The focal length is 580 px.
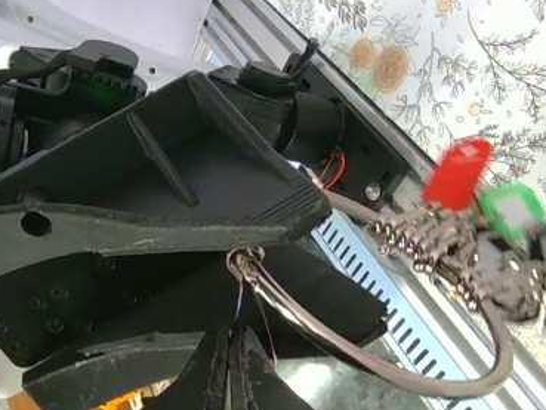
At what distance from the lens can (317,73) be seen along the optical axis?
0.58 m

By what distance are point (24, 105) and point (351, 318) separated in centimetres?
20.5

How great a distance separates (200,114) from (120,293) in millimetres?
66

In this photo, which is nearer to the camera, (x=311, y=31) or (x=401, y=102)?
(x=401, y=102)

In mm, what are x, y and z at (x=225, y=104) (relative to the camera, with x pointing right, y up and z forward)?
(-14, 28, 165)

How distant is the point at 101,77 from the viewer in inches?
11.49

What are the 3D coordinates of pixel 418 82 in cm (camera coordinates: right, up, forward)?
(11.8, 9.9, 49.3)

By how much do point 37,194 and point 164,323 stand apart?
5.4 centimetres

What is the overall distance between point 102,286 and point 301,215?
0.10 m

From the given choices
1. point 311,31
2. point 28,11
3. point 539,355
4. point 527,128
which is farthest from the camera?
point 311,31

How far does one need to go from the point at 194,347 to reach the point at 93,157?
0.06m

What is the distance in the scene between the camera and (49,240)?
15.4 centimetres

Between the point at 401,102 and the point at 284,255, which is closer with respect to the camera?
the point at 284,255

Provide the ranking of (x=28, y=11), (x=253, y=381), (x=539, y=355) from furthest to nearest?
(x=28, y=11) → (x=539, y=355) → (x=253, y=381)

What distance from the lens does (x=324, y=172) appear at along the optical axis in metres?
0.55

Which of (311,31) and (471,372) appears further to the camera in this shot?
(311,31)

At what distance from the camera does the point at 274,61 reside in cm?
64.6

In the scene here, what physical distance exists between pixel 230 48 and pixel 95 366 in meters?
0.59

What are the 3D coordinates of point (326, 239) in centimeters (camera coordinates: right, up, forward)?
(5.0, -3.3, 55.9)

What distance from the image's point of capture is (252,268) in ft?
0.55

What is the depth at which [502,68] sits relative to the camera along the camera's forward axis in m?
0.43

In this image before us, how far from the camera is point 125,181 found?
16.8 centimetres

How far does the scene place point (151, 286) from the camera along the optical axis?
0.19m
